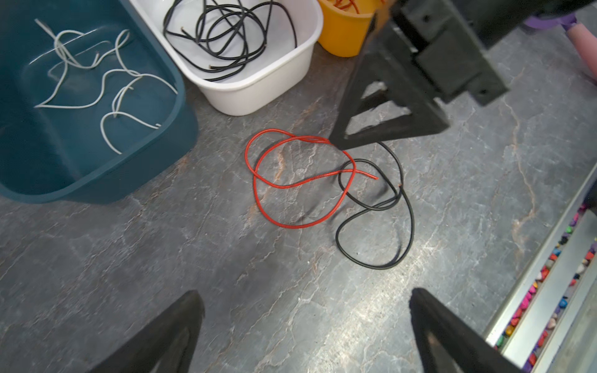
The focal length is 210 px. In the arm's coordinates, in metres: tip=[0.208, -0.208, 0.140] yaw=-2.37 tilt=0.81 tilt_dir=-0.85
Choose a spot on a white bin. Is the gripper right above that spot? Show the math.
White bin: at (237, 95)
Where the gripper would land: (293, 281)
Error right in the image ~ -0.060 m
Error up in the image ~ 0.168 m
Image right, in the arm's axes = (cos(yaw), sin(yaw)) = (cos(-2.37), sin(-2.37)) = (-0.717, -0.697)
Image up, in the arm's axes = (-sin(yaw), cos(yaw)) = (0.697, -0.717)
Move = error right * image right + error up * image up = -0.060 * (-0.717, -0.697) + 0.168 * (0.697, -0.717) = (0.160, -0.079) m
Goal = tip + move = (0.208, -0.208) + (0.160, -0.079) = (0.368, -0.287) m
Length of the move = sqrt(0.160**2 + (-0.079)**2) = 0.178 m
Lined up (within 0.02 m)? 0.178 >= 0.02, so no
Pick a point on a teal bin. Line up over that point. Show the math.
Teal bin: at (59, 162)
Where the gripper would land: (293, 281)
Error right in the image ~ -0.253 m
Error up in the image ~ 0.115 m
Image right, in the arm's axes = (cos(yaw), sin(yaw)) = (cos(-2.37), sin(-2.37)) = (-0.717, -0.697)
Image up, in the arm's axes = (-sin(yaw), cos(yaw)) = (0.697, -0.717)
Move = error right * image right + error up * image up = -0.253 * (-0.717, -0.697) + 0.115 * (0.697, -0.717) = (0.262, 0.094) m
Goal = tip + move = (0.208, -0.208) + (0.262, 0.094) = (0.470, -0.114) m
Length of the move = sqrt(0.262**2 + 0.094**2) = 0.278 m
Lined up before moving (within 0.02 m)? 0.278 >= 0.02, so no
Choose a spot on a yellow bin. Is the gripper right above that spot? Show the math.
Yellow bin: at (345, 25)
Where the gripper would land: (293, 281)
Error right in the image ~ 0.057 m
Error up in the image ~ 0.259 m
Image right, in the arm's axes = (cos(yaw), sin(yaw)) = (cos(-2.37), sin(-2.37)) = (-0.717, -0.697)
Image up, in the arm's axes = (-sin(yaw), cos(yaw)) = (0.697, -0.717)
Move = error right * image right + error up * image up = 0.057 * (-0.717, -0.697) + 0.259 * (0.697, -0.717) = (0.140, -0.225) m
Goal = tip + move = (0.208, -0.208) + (0.140, -0.225) = (0.348, -0.433) m
Length of the move = sqrt(0.140**2 + (-0.225)**2) = 0.265 m
Lined up (within 0.02 m)? 0.265 >= 0.02, so no
